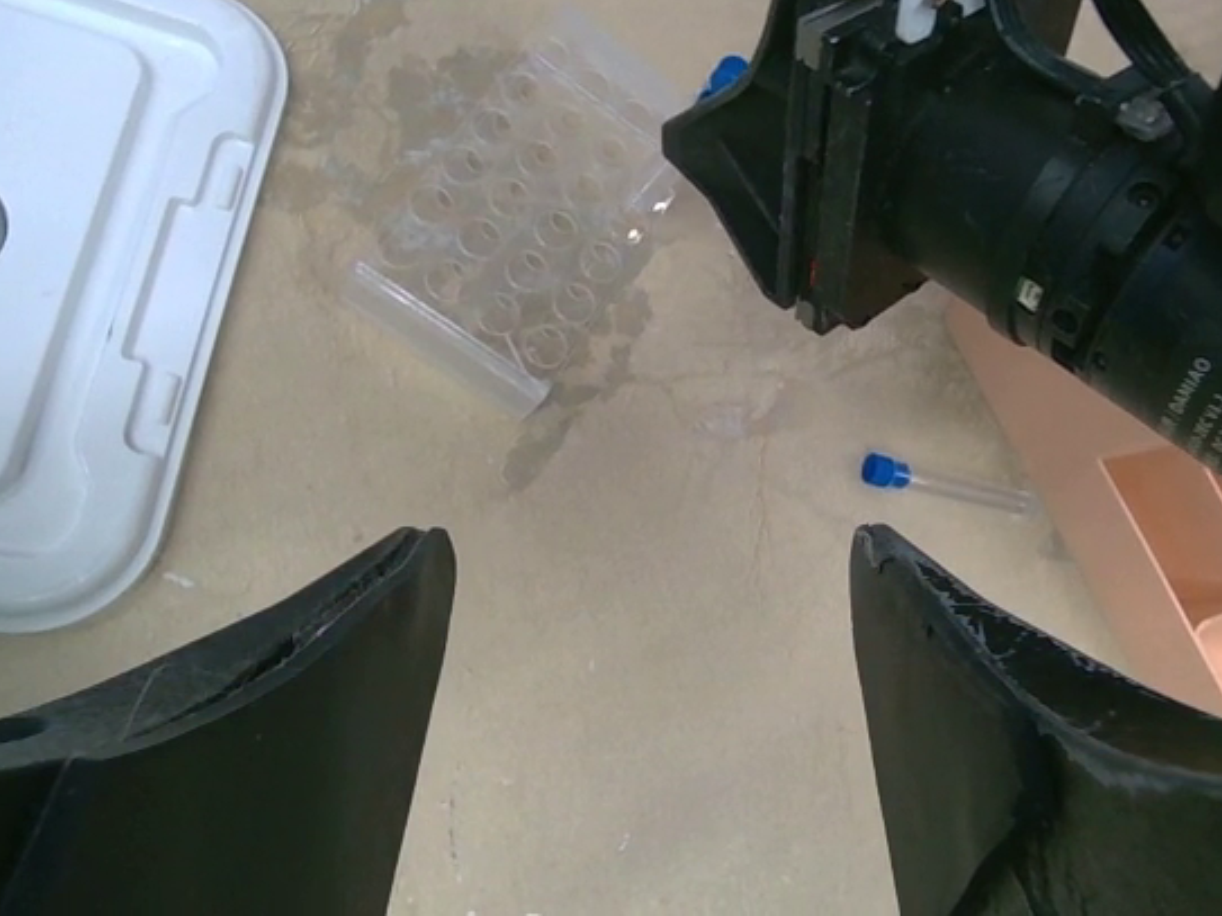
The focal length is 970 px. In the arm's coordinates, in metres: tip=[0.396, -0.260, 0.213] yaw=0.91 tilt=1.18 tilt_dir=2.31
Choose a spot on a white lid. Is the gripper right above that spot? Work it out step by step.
White lid: pixel (5, 95)
Spot straight below the gripper: (452, 628)
Error right in the image ≈ -0.151 m
Error up in the image ≈ 0.152 m
Image right, in the arm's axes = (cos(yaw), sin(yaw)) = (cos(0.91), sin(0.91)) = (0.614, 0.790)
Image up, in the arm's axes = (-sin(yaw), cos(yaw)) = (-0.790, 0.614)
Move = error right × image right + error up × image up = -0.151 × (0.614, 0.790) + 0.152 × (-0.790, 0.614) = (-0.213, -0.026) m
Target = tip + move = (0.396, -0.260) + (-0.213, -0.026) = (0.183, -0.286) m
Length of the move = √((-0.213)² + (-0.026)²) = 0.215 m
Lined up (within 0.02 m)? 0.215 ≥ 0.02, so no
